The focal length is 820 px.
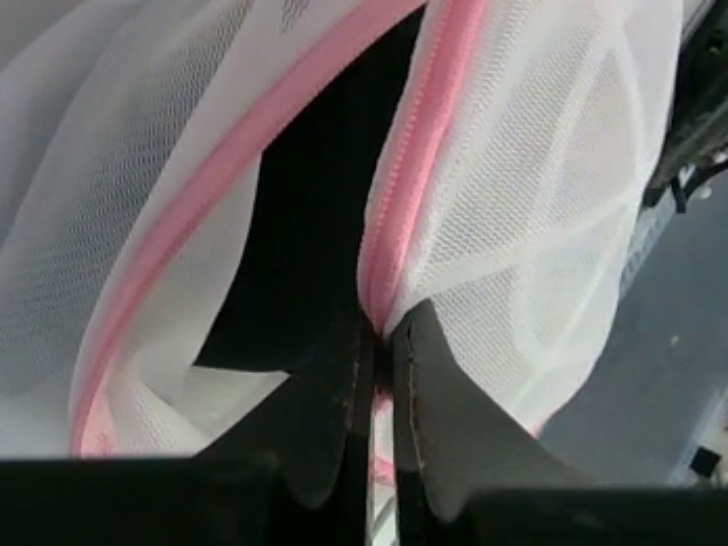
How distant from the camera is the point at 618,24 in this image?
0.144m

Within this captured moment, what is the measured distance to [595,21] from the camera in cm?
14.0

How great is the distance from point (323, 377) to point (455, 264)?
0.126 ft

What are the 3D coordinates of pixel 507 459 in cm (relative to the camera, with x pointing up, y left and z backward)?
(-1.8, -1.4, -8.1)

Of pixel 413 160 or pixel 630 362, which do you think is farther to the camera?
pixel 630 362

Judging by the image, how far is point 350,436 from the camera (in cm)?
8.8

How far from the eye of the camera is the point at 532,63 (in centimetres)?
13.1

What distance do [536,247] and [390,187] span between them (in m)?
0.037

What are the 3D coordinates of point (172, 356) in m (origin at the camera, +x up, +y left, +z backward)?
(-0.015, 0.036, -0.156)

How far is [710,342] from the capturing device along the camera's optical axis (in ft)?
2.680

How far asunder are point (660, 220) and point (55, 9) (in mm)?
492

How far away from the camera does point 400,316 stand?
0.433 ft

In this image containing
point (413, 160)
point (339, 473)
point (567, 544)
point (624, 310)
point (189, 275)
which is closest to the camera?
point (567, 544)

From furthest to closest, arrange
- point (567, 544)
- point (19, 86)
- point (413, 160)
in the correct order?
point (19, 86) > point (413, 160) > point (567, 544)

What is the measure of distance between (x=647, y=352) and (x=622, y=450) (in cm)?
9.1

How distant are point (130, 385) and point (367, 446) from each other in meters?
0.079

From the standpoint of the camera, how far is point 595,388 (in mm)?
608

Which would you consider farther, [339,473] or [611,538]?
[339,473]

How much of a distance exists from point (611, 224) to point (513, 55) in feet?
0.174

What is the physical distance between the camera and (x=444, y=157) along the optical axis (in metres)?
0.125

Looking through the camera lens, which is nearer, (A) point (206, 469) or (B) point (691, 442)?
(A) point (206, 469)

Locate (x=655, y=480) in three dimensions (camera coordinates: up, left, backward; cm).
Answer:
(-20.3, -28.8, -81.3)

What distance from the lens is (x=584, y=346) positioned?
176 millimetres
